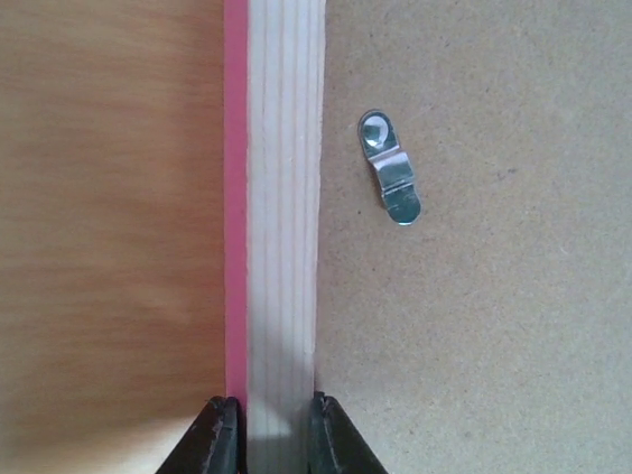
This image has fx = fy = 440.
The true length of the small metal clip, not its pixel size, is 2.9 cm.
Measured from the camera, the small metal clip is 10.6 cm away.
